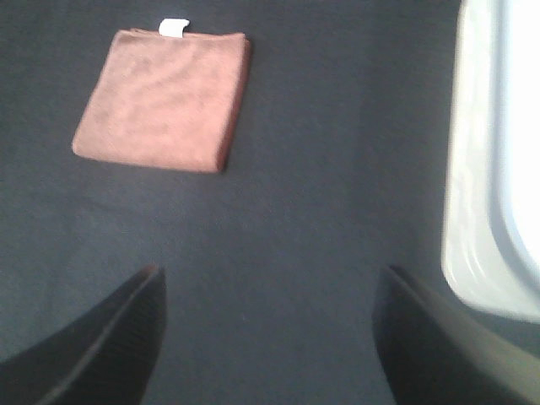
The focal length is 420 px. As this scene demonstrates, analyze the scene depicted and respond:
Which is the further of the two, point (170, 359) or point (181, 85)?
point (181, 85)

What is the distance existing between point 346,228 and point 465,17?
0.264m

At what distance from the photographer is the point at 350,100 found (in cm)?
45.0

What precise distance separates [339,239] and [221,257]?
11.8cm

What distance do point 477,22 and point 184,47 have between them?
12.64 inches

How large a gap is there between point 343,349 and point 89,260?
270 mm

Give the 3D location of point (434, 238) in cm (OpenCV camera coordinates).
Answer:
(15.2, 4.7, 39.3)

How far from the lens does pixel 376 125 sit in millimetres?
437

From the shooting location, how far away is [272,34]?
0.492m

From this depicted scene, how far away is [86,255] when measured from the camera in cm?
44.3

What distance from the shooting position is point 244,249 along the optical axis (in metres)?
0.419

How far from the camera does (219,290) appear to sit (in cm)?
41.0

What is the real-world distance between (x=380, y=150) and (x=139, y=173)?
0.845 feet

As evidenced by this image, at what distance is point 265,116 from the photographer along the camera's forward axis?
1.512 ft

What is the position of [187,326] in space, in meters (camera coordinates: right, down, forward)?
(-0.079, 0.133, 0.405)

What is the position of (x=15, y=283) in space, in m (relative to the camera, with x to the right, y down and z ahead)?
(-0.266, 0.099, 0.446)

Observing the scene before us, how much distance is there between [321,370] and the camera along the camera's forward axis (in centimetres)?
37.4

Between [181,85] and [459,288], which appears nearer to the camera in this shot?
[459,288]

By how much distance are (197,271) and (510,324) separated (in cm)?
28.3

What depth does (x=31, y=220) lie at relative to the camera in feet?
1.528

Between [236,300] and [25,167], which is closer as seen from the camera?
[236,300]
